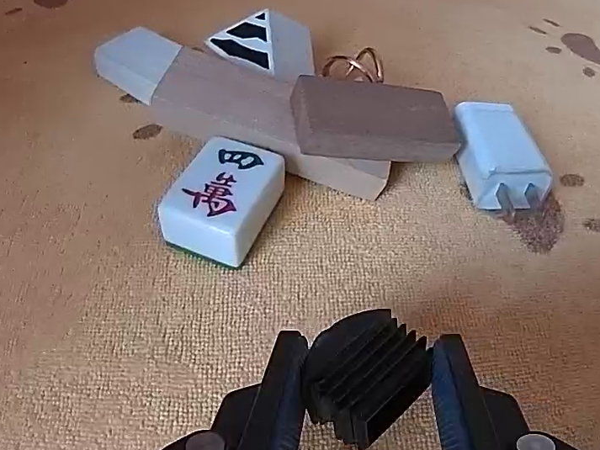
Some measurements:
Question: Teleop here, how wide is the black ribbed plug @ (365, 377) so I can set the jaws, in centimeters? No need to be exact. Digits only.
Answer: 3

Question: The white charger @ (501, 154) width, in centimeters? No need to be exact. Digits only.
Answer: 3

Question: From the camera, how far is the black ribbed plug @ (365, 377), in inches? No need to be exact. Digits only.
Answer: 4

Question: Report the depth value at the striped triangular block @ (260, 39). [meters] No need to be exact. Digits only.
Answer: 0.20

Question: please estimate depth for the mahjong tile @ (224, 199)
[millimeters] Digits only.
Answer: 157

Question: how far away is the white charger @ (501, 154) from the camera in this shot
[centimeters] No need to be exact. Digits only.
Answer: 19

